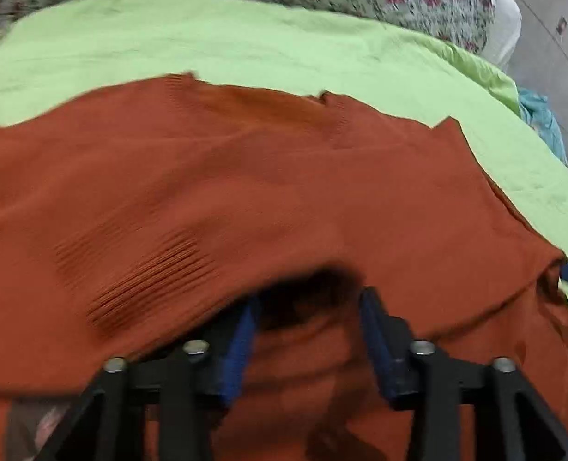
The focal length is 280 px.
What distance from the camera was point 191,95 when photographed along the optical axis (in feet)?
0.686

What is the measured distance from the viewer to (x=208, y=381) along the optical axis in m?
0.066

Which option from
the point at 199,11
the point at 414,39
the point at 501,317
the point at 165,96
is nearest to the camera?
the point at 501,317

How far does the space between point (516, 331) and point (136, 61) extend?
429 millimetres

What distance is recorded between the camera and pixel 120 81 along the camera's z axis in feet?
0.731

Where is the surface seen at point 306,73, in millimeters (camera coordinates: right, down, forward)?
(26, -200, 324)

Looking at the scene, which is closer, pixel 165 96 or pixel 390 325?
pixel 390 325

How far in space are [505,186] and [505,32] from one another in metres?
0.665

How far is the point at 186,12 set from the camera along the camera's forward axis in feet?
0.985

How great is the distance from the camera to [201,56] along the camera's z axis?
28.1 centimetres

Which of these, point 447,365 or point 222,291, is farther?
point 222,291

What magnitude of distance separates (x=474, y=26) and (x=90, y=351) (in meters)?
0.902

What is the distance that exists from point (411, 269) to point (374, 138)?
0.126 metres

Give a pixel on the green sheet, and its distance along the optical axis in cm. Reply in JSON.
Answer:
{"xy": [222, 44], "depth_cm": 30.7}

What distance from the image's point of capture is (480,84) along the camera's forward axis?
0.546m

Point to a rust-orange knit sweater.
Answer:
(268, 196)

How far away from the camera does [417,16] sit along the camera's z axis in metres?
0.439

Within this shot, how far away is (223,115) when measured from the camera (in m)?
0.208

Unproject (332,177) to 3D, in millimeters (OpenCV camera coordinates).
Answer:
(32, -36, 188)
